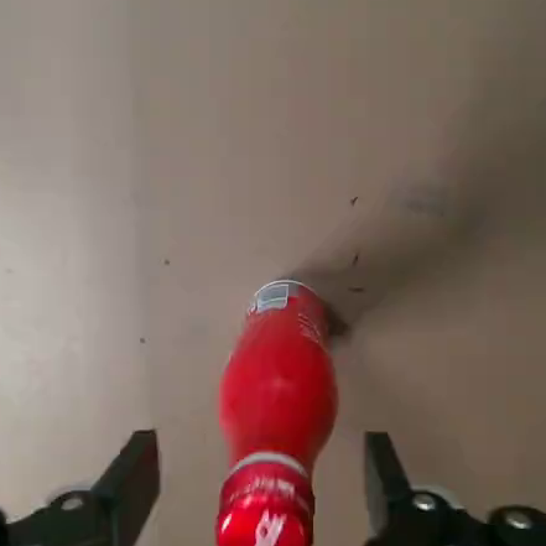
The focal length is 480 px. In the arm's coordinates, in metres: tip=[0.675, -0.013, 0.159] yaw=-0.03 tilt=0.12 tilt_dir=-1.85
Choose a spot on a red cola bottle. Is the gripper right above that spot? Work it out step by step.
Red cola bottle: at (277, 401)
Spot straight below the gripper: (263, 446)
Error right in the picture: about 0.004 m
Error up in the picture: about 0.007 m
Picture right, in the arm's axes = (cos(yaw), sin(yaw)) = (cos(-0.03), sin(-0.03)) = (1.000, -0.030)
Picture up, in the arm's axes = (-sin(yaw), cos(yaw)) = (0.030, 1.000)
Move = error right * picture right + error up * picture up = 0.004 * (1.000, -0.030) + 0.007 * (0.030, 1.000) = (0.004, 0.007) m
Target = tip + move = (0.675, -0.013) + (0.004, 0.007) = (0.679, -0.006) m
Distance to move = sqrt(0.004^2 + 0.007^2) = 0.008 m
Lined up (within 0.02 m)? 0.008 < 0.02, so yes
